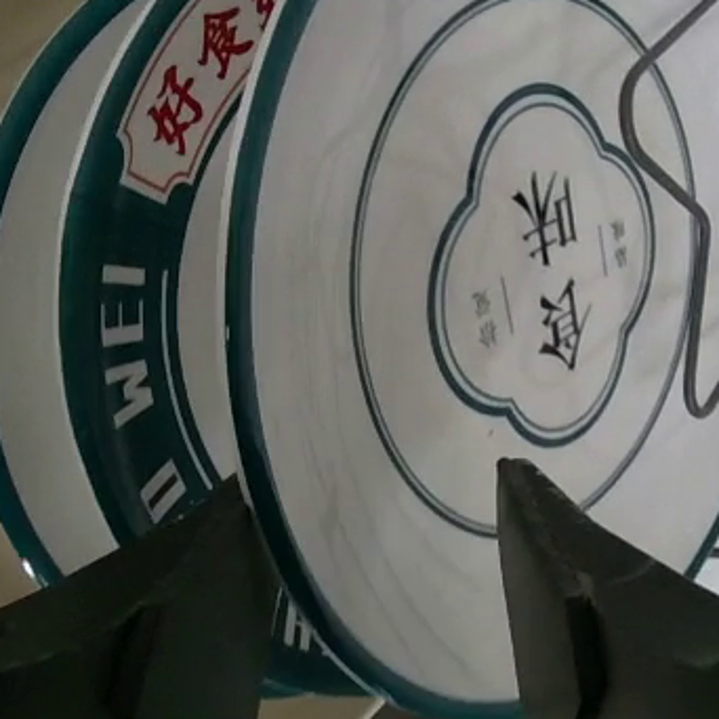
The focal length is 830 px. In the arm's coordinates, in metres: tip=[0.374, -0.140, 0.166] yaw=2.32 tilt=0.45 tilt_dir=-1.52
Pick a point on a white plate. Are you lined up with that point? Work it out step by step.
White plate: pixel (520, 247)
Going straight down, the gripper lands at: (387, 473)
Error right in the image ≈ 0.011 m
Error up in the image ≈ 0.025 m
Image right, in the arm's axes = (cos(yaw), sin(yaw)) = (cos(2.32), sin(2.32)) = (-0.681, 0.732)
Image up, in the arm's axes = (-sin(yaw), cos(yaw)) = (-0.732, -0.681)
Move = error right × image right + error up × image up = 0.011 × (-0.681, 0.732) + 0.025 × (-0.732, -0.681) = (-0.026, -0.009) m
Goal = tip + move = (0.374, -0.140) + (-0.026, -0.009) = (0.348, -0.149) m
Length of the move = √((-0.026)² + (-0.009)²) = 0.028 m
Lined up (within 0.02 m)? 0.028 ≥ 0.02, so no
